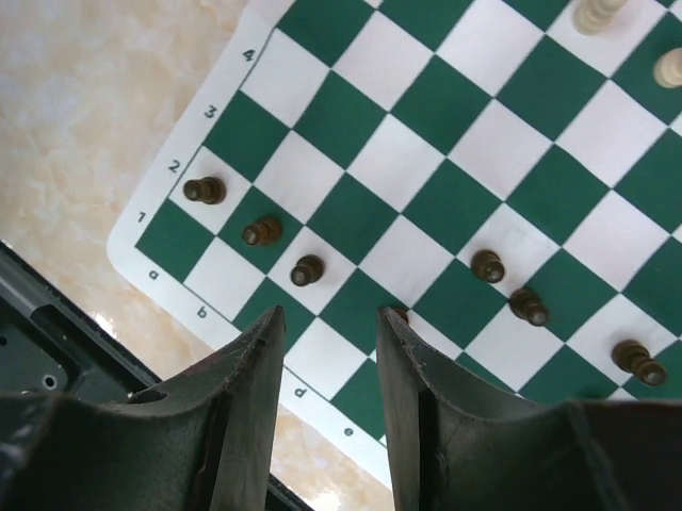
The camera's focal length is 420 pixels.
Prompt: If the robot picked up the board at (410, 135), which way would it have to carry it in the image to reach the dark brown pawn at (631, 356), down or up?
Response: Down

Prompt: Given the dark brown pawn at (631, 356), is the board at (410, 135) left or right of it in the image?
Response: Left

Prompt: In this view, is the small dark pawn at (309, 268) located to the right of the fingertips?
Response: No

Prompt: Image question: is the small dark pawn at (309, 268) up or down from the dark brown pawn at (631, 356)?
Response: Up

